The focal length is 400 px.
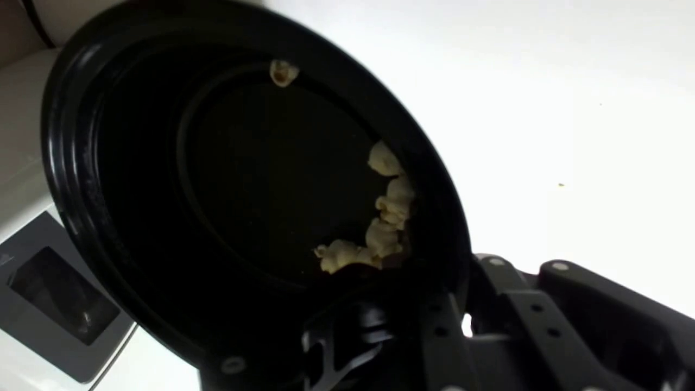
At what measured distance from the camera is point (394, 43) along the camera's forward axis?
0.306 meters

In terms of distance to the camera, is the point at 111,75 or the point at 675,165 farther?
the point at 675,165

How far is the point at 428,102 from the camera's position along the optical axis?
328 millimetres

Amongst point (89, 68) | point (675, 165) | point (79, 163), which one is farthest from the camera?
point (675, 165)

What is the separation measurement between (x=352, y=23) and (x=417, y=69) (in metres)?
0.062

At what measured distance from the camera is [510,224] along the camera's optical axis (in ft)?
1.223

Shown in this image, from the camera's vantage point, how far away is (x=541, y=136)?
1.012ft

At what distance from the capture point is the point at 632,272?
35.4cm

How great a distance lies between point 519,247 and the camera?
1.273 feet

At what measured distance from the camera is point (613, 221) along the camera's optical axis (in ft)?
1.076

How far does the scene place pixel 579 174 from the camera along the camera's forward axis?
0.316 meters

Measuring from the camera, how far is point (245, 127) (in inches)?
7.24

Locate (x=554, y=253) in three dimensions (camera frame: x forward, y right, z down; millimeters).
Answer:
(378, 193, 54)

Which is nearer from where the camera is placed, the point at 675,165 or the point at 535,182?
the point at 675,165

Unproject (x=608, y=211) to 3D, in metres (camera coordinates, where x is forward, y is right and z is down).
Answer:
(0.325, 0.210, 0.012)

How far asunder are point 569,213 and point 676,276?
0.340 ft

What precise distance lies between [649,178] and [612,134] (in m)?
0.047

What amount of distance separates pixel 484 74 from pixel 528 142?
67 mm

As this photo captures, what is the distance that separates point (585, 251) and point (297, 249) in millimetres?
283

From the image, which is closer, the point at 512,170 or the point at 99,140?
the point at 99,140

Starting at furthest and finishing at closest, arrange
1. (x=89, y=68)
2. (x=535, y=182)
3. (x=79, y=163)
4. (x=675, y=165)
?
1. (x=535, y=182)
2. (x=675, y=165)
3. (x=79, y=163)
4. (x=89, y=68)

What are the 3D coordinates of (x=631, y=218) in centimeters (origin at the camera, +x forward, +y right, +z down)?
(31.9, 22.5, 1.7)

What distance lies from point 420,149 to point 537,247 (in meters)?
0.309
